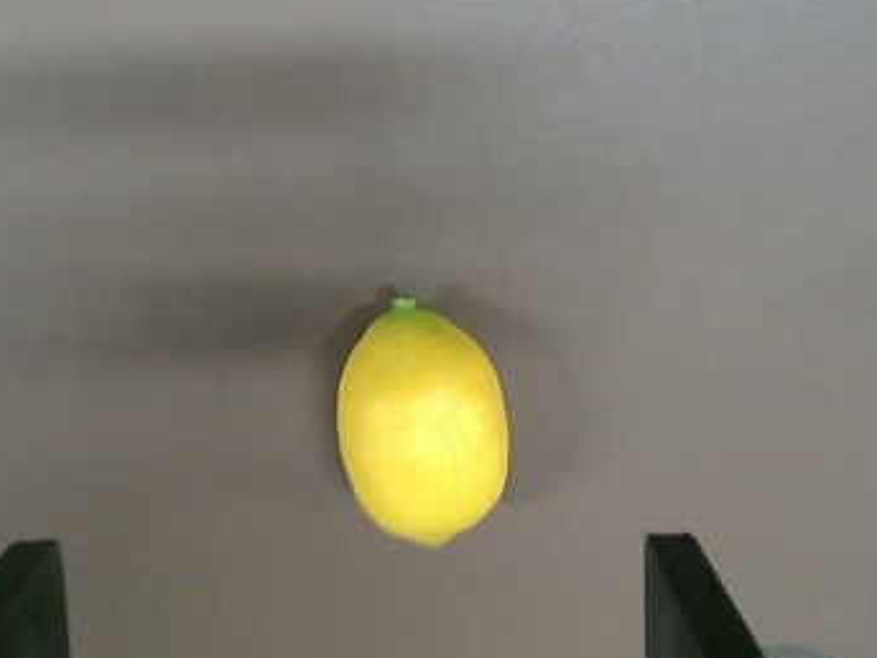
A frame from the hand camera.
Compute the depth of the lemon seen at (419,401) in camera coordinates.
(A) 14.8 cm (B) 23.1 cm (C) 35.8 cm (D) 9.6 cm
C
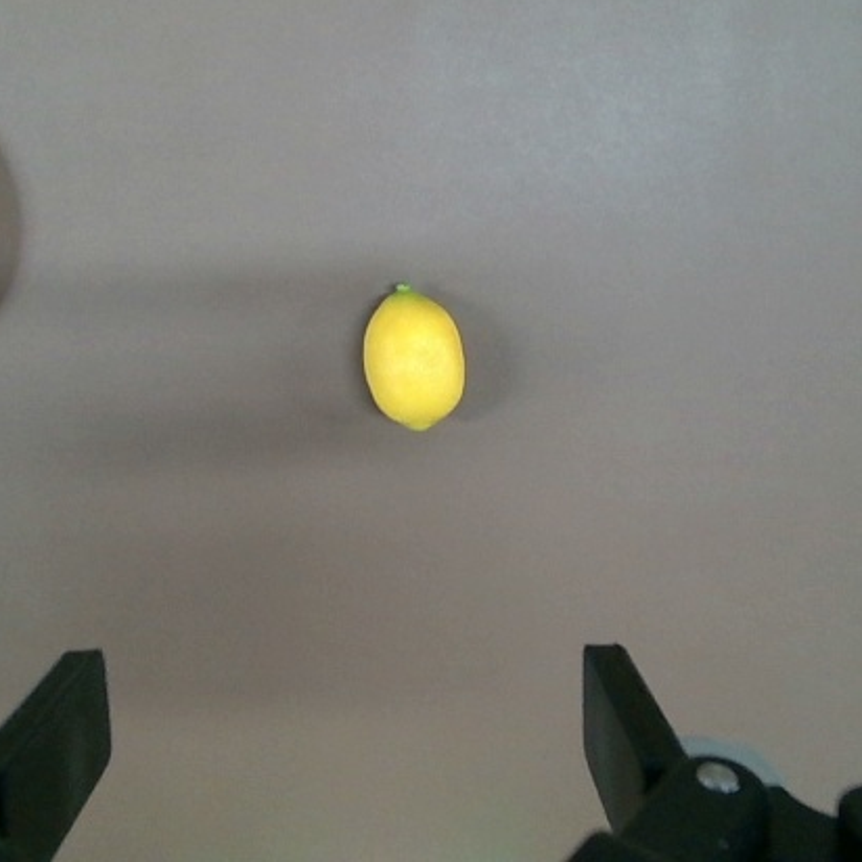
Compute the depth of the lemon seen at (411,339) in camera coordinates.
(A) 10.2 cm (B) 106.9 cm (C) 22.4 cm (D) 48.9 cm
D
